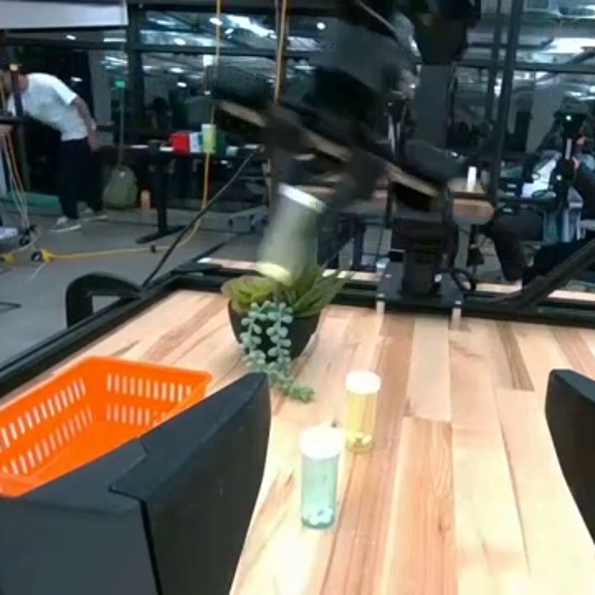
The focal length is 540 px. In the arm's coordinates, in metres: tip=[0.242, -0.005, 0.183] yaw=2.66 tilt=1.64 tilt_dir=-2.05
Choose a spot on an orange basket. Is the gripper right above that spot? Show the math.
Orange basket: pixel (109, 397)
Where the gripper would land: below the image
Offset right in the image ≈ -0.206 m
Offset up in the image ≈ 0.292 m
Image right, in the arm's axes = (cos(yaw), sin(yaw)) = (cos(2.66), sin(2.66)) = (-0.886, 0.463)
Image up, in the arm's axes = (-sin(yaw), cos(yaw)) = (-0.463, -0.886)
Move = offset right × image right + offset up × image up = -0.206 × (-0.886, 0.463) + 0.292 × (-0.463, -0.886) = (0.047, -0.354) m
Target = tip + move = (0.242, -0.005) + (0.047, -0.354) = (0.289, -0.359) m
Distance to move = √(0.047² + (-0.354)²) = 0.357 m
Lined up (within 0.02 m)? 0.357 ≥ 0.02, so no
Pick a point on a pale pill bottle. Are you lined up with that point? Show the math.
Pale pill bottle: pixel (364, 380)
Where the gripper would land: below the image
Offset right in the image ≈ -0.002 m
Offset up in the image ≈ 0.289 m
Image right, in the arm's axes = (cos(yaw), sin(yaw)) = (cos(2.66), sin(2.66)) = (-0.886, 0.463)
Image up, in the arm's axes = (-sin(yaw), cos(yaw)) = (-0.463, -0.886)
Move = offset right × image right + offset up × image up = -0.002 × (-0.886, 0.463) + 0.289 × (-0.463, -0.886) = (-0.132, -0.257) m
Target = tip + move = (0.242, -0.005) + (-0.132, -0.257) = (0.110, -0.262) m
Distance to move = √((-0.132)² + (-0.257)²) = 0.289 m
Lined up (within 0.02 m)? 0.289 ≥ 0.02, so no
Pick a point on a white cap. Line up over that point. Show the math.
White cap: pixel (323, 437)
Where the gripper would land: below the image
Offset right in the image ≈ -0.027 m
Offset up in the image ≈ 0.203 m
Image right, in the arm's axes = (cos(yaw), sin(yaw)) = (cos(2.66), sin(2.66)) = (-0.886, 0.463)
Image up, in the arm's axes = (-sin(yaw), cos(yaw)) = (-0.463, -0.886)
Move = offset right × image right + offset up × image up = -0.027 × (-0.886, 0.463) + 0.203 × (-0.463, -0.886) = (-0.070, -0.192) m
Target = tip + move = (0.242, -0.005) + (-0.070, -0.192) = (0.172, -0.197) m
Distance to move = √((-0.070)² + (-0.192)²) = 0.204 m
Lined up before moving (within 0.02 m)? 0.204 ≥ 0.02, so no
